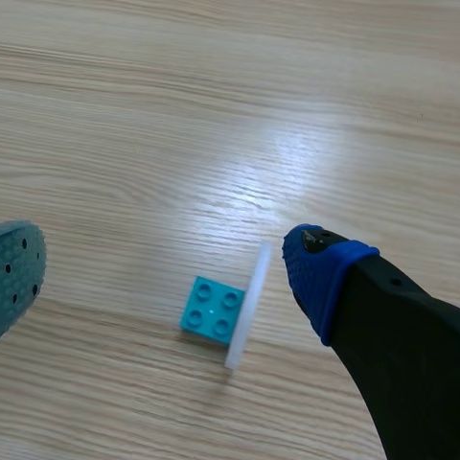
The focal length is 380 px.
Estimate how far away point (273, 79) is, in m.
0.311
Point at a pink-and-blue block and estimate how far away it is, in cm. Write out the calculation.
Position in the image: (211, 311)
Endpoints: (203, 335), (221, 284)
Size in pixels = sqrt((221 - 203)^2 + (335 - 284)^2) = 54 px
Real size: about 3.2 cm
Distance = focal length * real size / size in pixels = 380 * 3.2 / 54 = 22.5 cm
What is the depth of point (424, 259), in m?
0.257
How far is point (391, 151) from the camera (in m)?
0.286
